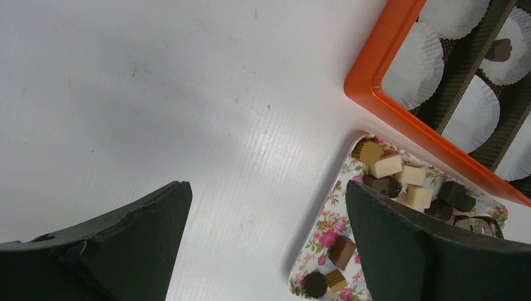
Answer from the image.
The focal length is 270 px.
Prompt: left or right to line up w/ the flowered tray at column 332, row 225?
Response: Right, that's it.

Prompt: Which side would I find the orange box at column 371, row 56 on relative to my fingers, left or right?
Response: Right, no doubt.

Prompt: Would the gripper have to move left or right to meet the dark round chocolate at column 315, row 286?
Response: Easy: right.

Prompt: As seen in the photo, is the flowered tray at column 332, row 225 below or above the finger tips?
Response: In the photo, the flowered tray at column 332, row 225 is below the finger tips.

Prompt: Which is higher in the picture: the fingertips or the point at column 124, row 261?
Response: In the picture, the fingertips appear higher than the point at column 124, row 261.

